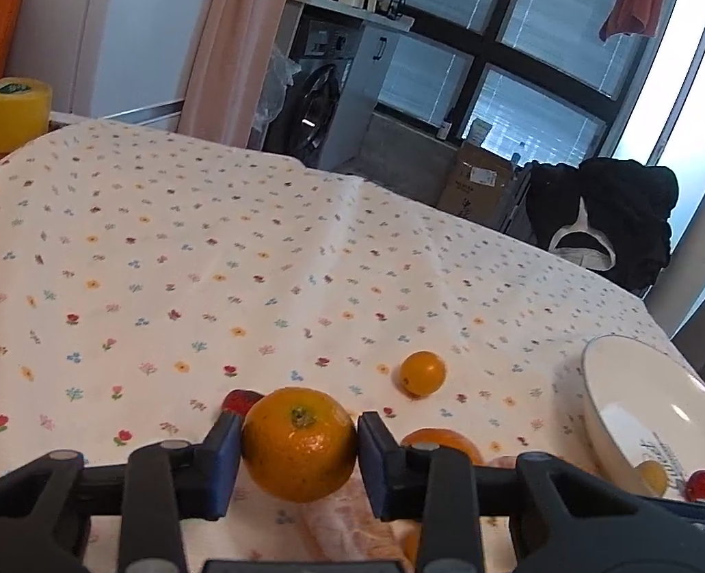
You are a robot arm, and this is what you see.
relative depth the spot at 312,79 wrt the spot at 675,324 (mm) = 504
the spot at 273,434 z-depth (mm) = 134
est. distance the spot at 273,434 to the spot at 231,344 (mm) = 139
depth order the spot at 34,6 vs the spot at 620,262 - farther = spot at 620,262
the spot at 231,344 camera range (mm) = 266
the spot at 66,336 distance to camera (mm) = 223
